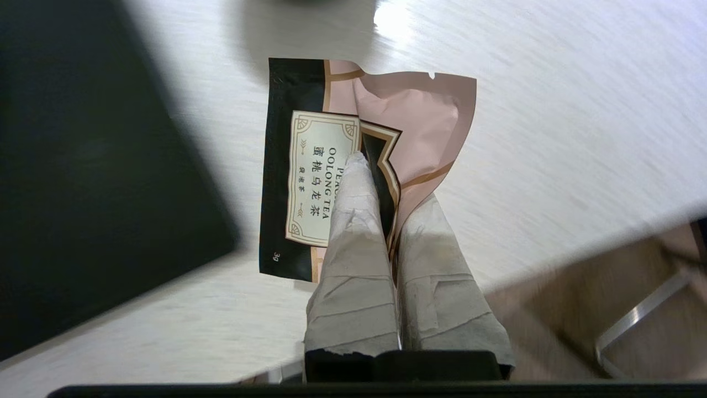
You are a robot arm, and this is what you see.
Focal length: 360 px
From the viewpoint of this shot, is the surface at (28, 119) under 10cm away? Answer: no
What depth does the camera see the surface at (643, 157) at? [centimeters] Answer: 20.7cm
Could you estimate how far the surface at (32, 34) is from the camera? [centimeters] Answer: 19.8cm
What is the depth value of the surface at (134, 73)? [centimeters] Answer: 20.2cm
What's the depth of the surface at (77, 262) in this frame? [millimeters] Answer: 218mm
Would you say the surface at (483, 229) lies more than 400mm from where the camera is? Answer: no
